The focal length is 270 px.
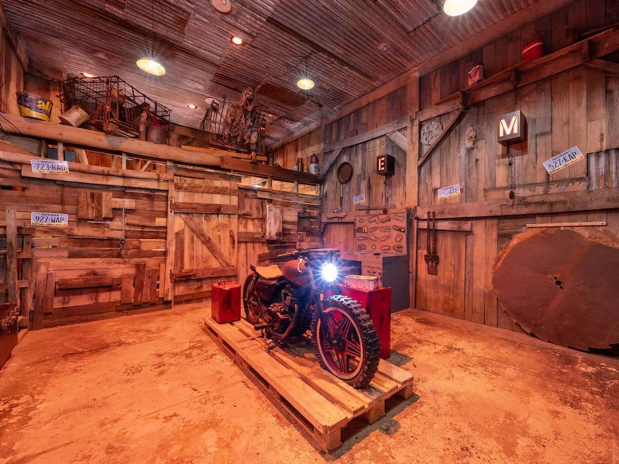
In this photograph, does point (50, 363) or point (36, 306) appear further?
point (36, 306)

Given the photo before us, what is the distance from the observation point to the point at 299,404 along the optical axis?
2.07 metres

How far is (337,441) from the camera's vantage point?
1863mm

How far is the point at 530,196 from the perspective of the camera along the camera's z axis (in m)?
3.80

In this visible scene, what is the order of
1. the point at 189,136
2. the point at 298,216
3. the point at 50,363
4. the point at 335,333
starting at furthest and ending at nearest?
the point at 189,136 > the point at 298,216 > the point at 50,363 > the point at 335,333

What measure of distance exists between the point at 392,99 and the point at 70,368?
6919 millimetres

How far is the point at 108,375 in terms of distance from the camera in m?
2.96

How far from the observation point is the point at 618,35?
309 cm

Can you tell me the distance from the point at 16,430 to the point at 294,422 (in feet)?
6.86

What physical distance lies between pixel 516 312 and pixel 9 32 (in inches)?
370

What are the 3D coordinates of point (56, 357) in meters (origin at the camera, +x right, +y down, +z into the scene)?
(-3.02, 1.52, 3.42)

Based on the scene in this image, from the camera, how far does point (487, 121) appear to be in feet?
14.3

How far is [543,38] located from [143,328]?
7.58 metres

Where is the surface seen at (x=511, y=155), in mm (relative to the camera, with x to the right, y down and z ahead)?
(3246, -1219, 4051)

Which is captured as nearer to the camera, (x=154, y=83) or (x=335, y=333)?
(x=335, y=333)

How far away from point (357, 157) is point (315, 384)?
5.50 m

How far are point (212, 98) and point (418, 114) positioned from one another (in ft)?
16.9

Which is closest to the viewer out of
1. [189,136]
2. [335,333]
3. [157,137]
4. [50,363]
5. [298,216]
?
[335,333]

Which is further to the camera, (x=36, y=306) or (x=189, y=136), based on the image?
(x=189, y=136)

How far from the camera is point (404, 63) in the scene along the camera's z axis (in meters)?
5.25

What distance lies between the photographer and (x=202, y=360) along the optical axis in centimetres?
328

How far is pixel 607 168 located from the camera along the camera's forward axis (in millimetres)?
3194

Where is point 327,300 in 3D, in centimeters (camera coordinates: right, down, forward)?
(19, 69, 264)
